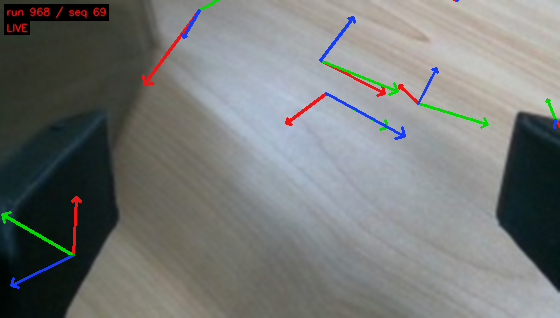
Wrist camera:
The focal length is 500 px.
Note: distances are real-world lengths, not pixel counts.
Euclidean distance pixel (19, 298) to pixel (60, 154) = 22 mm.
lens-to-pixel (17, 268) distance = 65 mm.
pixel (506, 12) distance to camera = 205 mm.
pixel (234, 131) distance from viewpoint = 189 mm.
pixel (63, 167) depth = 75 mm.
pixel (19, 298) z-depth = 65 mm.
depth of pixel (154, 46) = 205 mm.
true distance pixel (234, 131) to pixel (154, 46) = 54 mm.
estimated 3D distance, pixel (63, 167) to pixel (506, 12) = 192 mm.
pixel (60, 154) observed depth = 76 mm.
